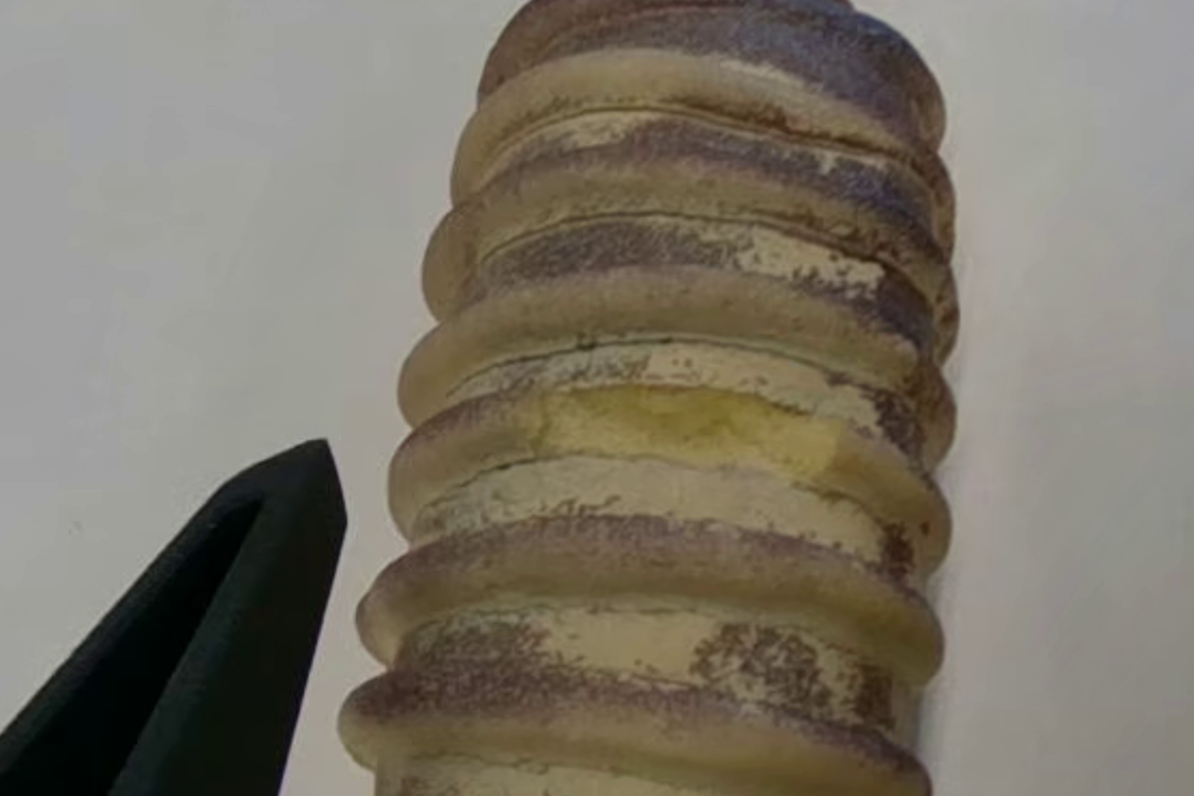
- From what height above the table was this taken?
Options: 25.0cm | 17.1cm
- 17.1cm
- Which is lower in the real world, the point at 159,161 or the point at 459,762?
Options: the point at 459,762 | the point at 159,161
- the point at 159,161
